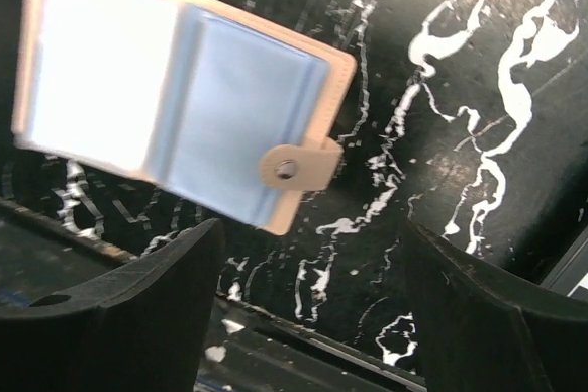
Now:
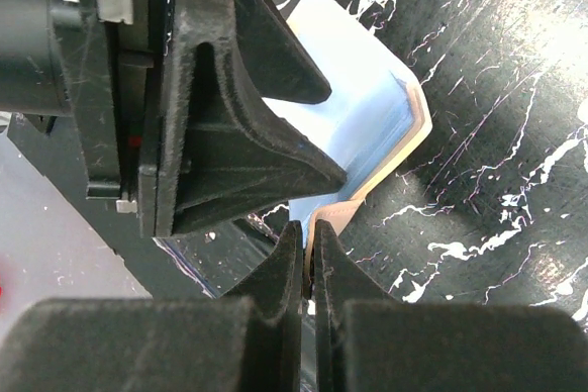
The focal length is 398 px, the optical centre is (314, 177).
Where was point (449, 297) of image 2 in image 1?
[353, 272]
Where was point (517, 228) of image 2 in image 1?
[393, 187]
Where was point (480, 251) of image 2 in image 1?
[366, 219]
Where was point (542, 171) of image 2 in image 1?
[396, 124]
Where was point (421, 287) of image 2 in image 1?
[325, 271]
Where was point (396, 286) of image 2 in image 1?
[301, 278]
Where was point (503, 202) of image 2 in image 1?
[371, 166]
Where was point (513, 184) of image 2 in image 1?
[374, 145]
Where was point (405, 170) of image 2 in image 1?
hidden
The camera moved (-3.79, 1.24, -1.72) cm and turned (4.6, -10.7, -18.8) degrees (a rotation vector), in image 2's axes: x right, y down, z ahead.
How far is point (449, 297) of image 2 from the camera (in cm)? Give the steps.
Match in image 1: (353, 272)
Lens distortion: small
Corrected for the turn = (353, 272) rotated by (-4.6, 10.7, 18.8) degrees = (390, 330)
Shift in x = 390 − 449 = -59 px
Pixels from centre = 390 − 314 = 76 px
Depth = (focal length × move right − pixels from centre × move ahead) ÷ shift = (398 × (-3.79) − 76 × (-1.72)) ÷ (-59) = (-1508.42 − (-130.72)) ÷ (-59) = -1377.7 ÷ (-59) = 23.4 cm
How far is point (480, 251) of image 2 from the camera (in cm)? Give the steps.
Match in image 1: (366, 219)
Lens distortion: small
Corrected for the turn = (366, 219) rotated by (-4.6, 10.7, 18.8) degrees = (421, 281)
Shift in x = 421 − 480 = -59 px
Pixels from centre = 421 − 314 = 107 px
Depth = (focal length × move right − pixels from centre × move ahead) ÷ shift = (398 × (-3.79) − 107 × (-1.72)) ÷ (-59) = (-1508.42 − (-184.04)) ÷ (-59) = -1324.38 ÷ (-59) = 22.4 cm
